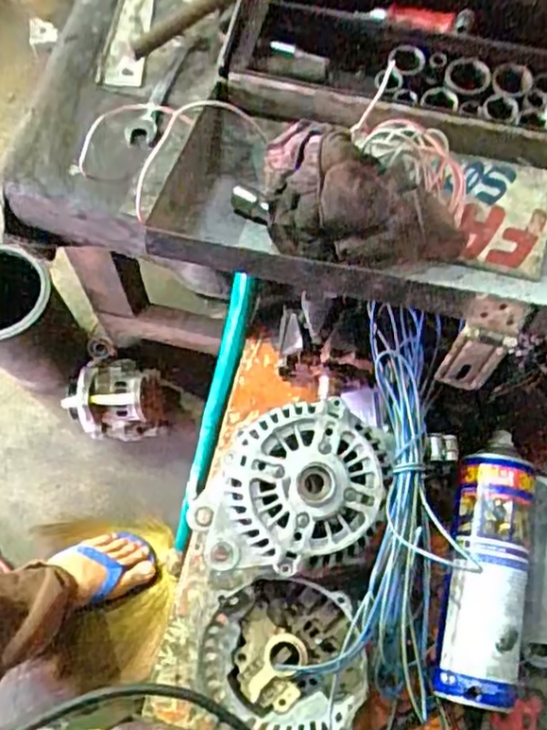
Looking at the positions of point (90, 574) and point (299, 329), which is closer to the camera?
point (299, 329)

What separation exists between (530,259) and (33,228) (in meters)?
0.519

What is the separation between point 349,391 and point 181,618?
10.90 inches

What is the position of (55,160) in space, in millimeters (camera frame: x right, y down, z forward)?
(-221, -206, 692)

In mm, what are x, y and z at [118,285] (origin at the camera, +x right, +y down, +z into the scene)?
(-230, -118, 1004)

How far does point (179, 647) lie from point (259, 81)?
0.509 m

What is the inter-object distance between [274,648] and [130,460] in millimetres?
652

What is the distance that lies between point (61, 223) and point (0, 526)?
654 mm

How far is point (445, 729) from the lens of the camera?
57.3cm

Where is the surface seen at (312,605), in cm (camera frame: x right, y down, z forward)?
(3.4, 20.9, 56.6)

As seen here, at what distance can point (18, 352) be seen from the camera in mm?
1214

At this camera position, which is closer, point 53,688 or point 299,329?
point 299,329

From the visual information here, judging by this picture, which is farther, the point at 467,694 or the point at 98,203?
the point at 98,203

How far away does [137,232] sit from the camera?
710 mm

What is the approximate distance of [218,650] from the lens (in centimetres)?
56.7

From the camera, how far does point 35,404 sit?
120.9 cm

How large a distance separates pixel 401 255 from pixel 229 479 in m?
0.230

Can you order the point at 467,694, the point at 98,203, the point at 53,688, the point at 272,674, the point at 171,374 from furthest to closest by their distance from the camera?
the point at 171,374
the point at 53,688
the point at 98,203
the point at 272,674
the point at 467,694

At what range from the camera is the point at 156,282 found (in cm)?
122.7

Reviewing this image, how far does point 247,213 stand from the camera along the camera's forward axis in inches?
23.08

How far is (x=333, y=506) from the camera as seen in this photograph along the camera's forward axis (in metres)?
0.521

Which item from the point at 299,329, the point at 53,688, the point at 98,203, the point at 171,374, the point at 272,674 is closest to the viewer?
the point at 272,674

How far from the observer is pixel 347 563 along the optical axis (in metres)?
0.602
